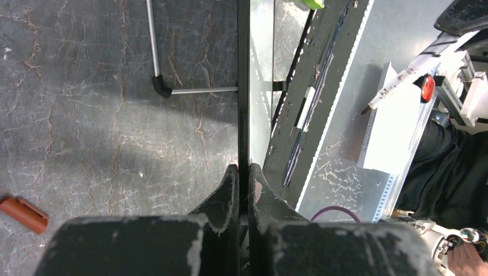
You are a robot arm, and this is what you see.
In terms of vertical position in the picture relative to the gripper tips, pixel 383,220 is further down.
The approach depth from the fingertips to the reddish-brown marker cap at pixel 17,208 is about 0.8 cm.
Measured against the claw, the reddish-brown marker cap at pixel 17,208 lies left.
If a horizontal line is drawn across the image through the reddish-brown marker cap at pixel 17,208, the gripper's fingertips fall above it.
